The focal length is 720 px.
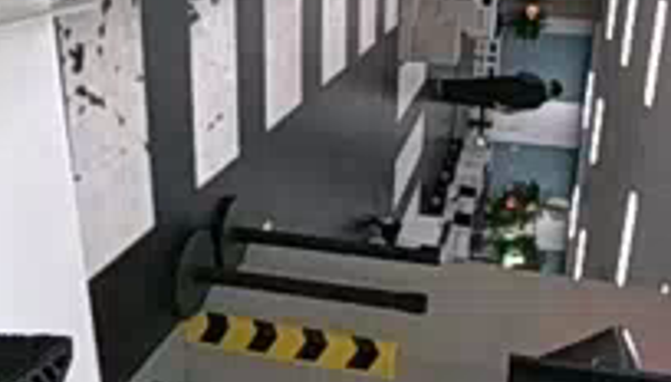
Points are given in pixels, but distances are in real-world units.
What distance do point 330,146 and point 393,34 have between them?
2.112 metres

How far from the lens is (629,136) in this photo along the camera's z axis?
9228 millimetres

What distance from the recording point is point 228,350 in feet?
8.918

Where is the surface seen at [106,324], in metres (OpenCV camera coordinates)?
(-0.685, 0.397, 2.188)

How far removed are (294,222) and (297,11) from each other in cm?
115.5

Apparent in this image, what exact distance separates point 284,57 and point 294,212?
3.021ft

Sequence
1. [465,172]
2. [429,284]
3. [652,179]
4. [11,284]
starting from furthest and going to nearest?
[465,172], [652,179], [429,284], [11,284]

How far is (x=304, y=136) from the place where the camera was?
396.3 centimetres

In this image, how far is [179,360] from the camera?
106.69 inches

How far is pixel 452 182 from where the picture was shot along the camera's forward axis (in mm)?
10535

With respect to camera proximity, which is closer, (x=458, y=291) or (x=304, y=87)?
(x=458, y=291)

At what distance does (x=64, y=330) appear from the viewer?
0.657 metres

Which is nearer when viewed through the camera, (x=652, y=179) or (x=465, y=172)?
(x=652, y=179)

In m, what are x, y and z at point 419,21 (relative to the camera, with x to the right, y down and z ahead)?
(0.823, -1.664, 6.867)

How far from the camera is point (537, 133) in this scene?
47.669 feet

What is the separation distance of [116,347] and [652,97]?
7.357m

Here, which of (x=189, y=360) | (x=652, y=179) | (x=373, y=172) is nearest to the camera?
(x=189, y=360)

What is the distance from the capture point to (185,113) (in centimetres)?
251.9

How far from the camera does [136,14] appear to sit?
2.104 metres

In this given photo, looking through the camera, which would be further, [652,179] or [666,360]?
[652,179]

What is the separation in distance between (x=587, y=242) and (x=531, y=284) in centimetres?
900.7

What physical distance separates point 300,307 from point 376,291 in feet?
1.427

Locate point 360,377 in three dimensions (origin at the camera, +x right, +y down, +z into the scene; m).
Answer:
(0.089, 0.660, 2.615)
